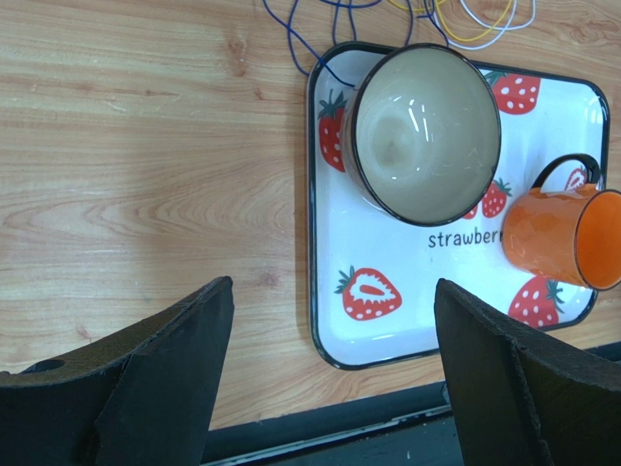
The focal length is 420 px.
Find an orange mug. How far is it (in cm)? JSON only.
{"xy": [570, 228], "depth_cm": 35.5}
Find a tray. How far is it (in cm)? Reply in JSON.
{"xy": [374, 251], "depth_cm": 36.6}
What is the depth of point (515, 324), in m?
0.10
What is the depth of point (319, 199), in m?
0.33
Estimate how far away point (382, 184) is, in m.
0.34
